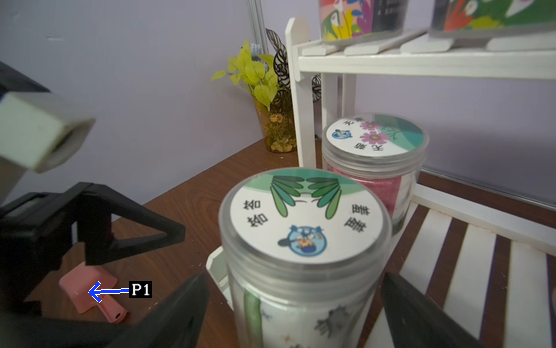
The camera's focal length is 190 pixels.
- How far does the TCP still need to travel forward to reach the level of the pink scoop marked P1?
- Something like 13.8 cm.
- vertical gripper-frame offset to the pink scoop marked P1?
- Looks like 20.9 cm down.
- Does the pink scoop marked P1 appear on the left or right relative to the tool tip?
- Going by the photo, left.
